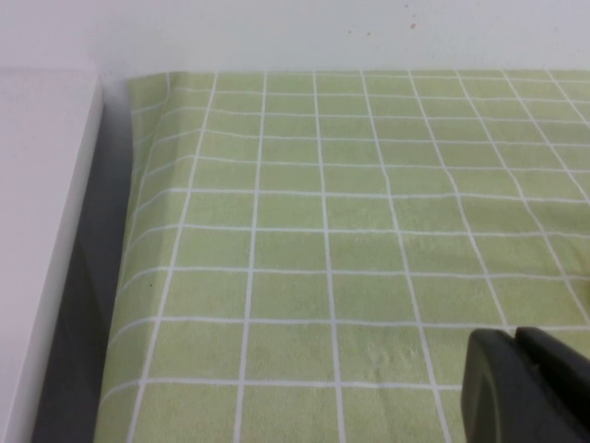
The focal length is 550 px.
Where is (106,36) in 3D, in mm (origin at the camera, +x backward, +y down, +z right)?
(-539, -186, -178)

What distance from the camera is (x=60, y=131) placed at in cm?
47.2

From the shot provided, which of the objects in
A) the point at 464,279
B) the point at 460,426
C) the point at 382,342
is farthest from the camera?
the point at 464,279

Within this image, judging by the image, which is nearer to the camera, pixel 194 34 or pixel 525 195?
pixel 525 195

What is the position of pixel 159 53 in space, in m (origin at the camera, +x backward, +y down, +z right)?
(-0.553, -0.174, -0.130)

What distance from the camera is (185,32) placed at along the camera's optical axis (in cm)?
54.2

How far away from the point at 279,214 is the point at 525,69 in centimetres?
36.3

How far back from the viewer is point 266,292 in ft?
1.084

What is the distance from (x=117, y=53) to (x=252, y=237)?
0.960ft

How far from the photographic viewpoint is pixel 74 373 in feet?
2.030

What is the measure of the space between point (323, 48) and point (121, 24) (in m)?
0.196

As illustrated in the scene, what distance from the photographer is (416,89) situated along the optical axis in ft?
1.809

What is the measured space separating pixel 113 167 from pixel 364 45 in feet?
0.994

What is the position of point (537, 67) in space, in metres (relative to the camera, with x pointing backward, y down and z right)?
(-0.595, -0.172, 0.261)

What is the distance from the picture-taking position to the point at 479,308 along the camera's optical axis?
0.326m

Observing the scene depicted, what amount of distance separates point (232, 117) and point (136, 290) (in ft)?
0.701

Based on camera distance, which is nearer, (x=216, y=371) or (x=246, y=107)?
(x=216, y=371)

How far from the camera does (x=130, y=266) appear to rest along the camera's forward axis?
0.360 metres

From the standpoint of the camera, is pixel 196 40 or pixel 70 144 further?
pixel 196 40

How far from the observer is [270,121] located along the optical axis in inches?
19.33

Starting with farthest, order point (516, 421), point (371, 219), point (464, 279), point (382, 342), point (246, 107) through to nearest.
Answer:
point (246, 107) → point (371, 219) → point (464, 279) → point (382, 342) → point (516, 421)

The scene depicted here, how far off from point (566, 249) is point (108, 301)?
1.679ft

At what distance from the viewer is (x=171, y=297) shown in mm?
325
